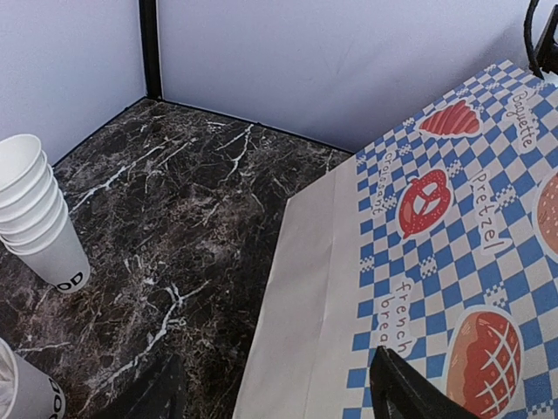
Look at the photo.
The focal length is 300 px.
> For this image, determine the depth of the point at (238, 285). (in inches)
The camera is 14.2 in from the point at (238, 285).
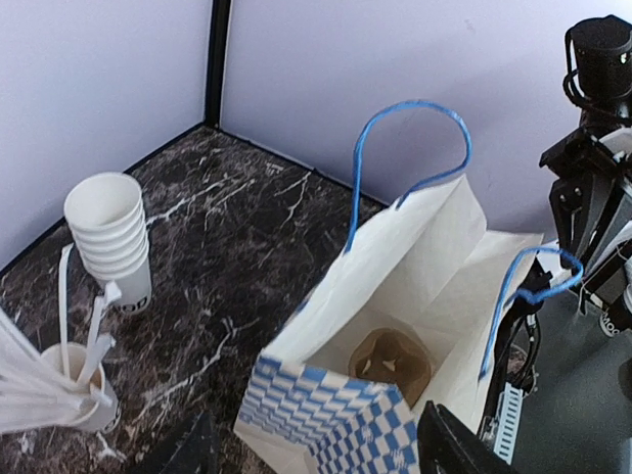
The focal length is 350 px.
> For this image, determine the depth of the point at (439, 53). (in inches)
The camera is 21.5 in from the point at (439, 53).
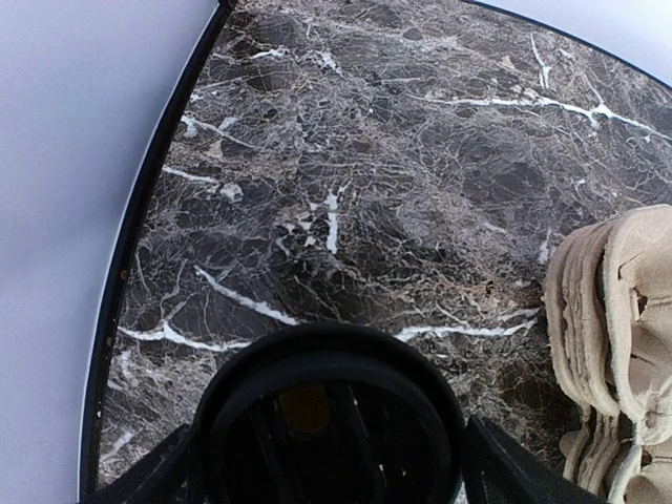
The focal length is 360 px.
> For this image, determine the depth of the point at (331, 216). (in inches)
The camera is 9.0 in from the point at (331, 216).
